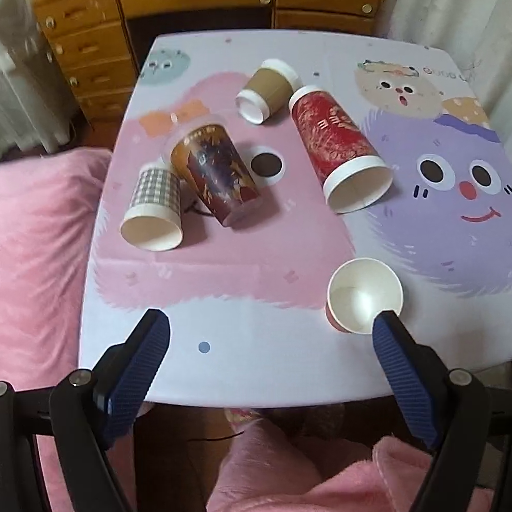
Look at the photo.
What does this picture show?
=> A robot or hand-held gripper faces a table with a cartoon-print cover, on which five cups are scattered, most of them lying on their sides.
i need the depth for the wooden desk at pixel (x=204, y=0)
No need to be exact. Reply in plain English.
=> Its depth is about 0.82 m.
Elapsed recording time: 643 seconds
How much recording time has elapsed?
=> 643 seconds
Judging from the image, how far is the brown cup at pixel (x=267, y=90) from the dark patterned cup at pixel (x=215, y=168)? No need to be exact. Reply in plain English.
=> I'd say 0.16 m.
open gripper how much for the tall red cup at pixel (x=338, y=149)? No need to be exact. Reply in plain English.
=> Close to 0.07 m.
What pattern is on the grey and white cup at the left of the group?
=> It has a checked pattern.
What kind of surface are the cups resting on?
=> They are on a table with a pale cover printed with colourful cartoon characters.
